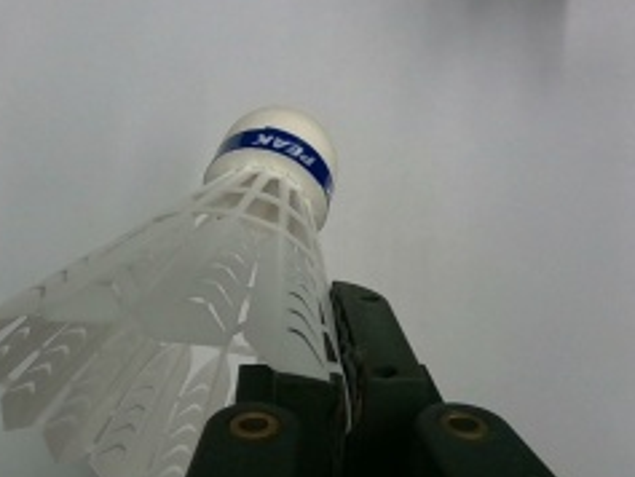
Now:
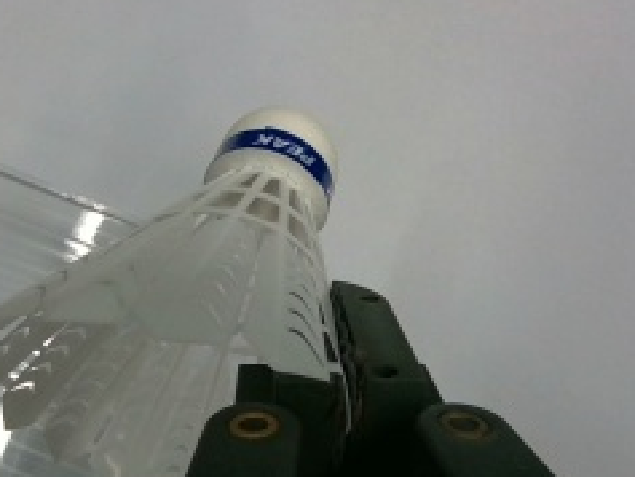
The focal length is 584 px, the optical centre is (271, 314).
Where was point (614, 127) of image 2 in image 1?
[512, 330]
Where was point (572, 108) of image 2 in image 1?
[462, 322]
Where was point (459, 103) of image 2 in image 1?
hidden
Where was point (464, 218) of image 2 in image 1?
out of view
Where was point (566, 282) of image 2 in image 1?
out of view
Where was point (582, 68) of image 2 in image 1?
[462, 272]
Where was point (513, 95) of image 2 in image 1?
hidden
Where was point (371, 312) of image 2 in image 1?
on the gripper
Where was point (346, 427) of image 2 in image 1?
on the gripper
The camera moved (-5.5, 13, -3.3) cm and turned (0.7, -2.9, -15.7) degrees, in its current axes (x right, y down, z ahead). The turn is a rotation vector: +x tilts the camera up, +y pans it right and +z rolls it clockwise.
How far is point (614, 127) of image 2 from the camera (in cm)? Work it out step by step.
Same point in image 1: (512, 330)
Lens distortion: small
Corrected for the turn = (512, 330) rotated by (-0.7, 2.9, 15.7) degrees = (533, 408)
Shift in y = 408 - 127 = 281 px
Pixels from centre = 408 - 314 = 94 px
Depth = (focal length × move down - pixels from centre × move ahead) / shift = (584 × 13 - 94 × (-3.3)) / 281 = (7592 - (-310.2)) / 281 = 7902.2 / 281 = 28.1 cm
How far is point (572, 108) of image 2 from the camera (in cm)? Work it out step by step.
Same point in image 1: (462, 322)
Lens distortion: small
Corrected for the turn = (462, 322) rotated by (-0.7, 2.9, 15.7) degrees = (485, 386)
Shift in y = 386 - 108 = 278 px
Pixels from centre = 386 - 314 = 72 px
Depth = (focal length × move down - pixels from centre × move ahead) / shift = (584 × 13 - 72 × (-3.3)) / 278 = (7592 - (-237.6)) / 278 = 7829.6 / 278 = 28.2 cm
